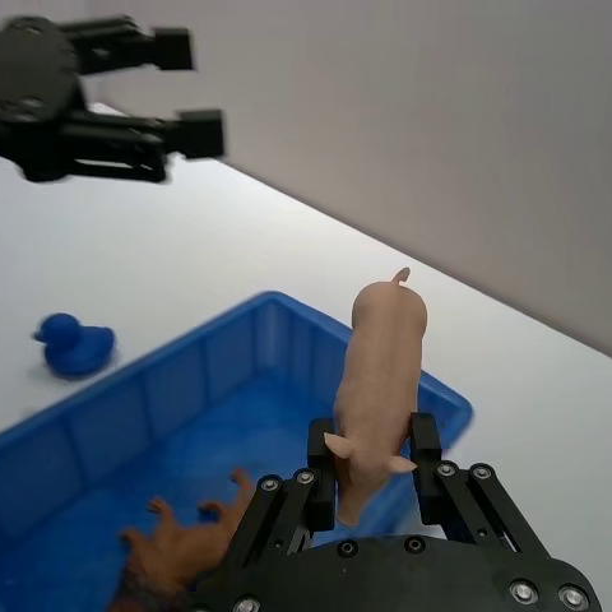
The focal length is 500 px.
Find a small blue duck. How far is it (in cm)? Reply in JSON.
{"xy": [74, 346], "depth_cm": 37.5}
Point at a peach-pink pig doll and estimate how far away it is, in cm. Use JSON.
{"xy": [381, 370], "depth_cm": 17.3}
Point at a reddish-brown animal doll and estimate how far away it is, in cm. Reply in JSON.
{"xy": [188, 542], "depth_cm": 25.1}
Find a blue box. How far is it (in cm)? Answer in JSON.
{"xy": [259, 307], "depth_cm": 36.6}
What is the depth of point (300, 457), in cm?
34.4
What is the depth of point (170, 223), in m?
0.59
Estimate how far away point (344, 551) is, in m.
0.11
